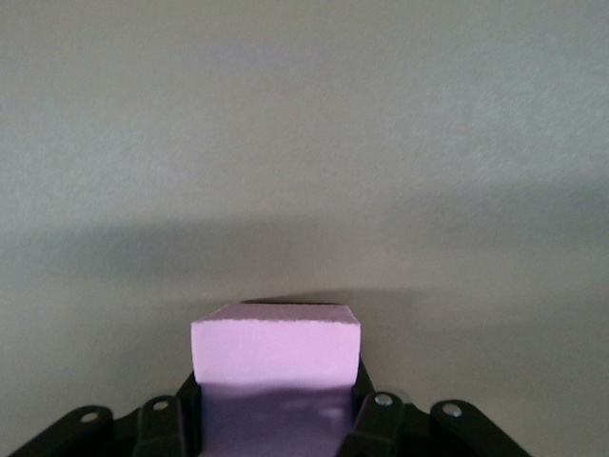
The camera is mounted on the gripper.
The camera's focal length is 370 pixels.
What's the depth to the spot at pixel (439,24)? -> About 170 millimetres
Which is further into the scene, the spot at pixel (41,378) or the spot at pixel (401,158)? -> The spot at pixel (41,378)
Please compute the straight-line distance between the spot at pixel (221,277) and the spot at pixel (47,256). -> About 98 millimetres
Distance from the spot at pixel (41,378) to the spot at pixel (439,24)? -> About 282 millimetres
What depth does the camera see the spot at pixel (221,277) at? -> About 192 millimetres
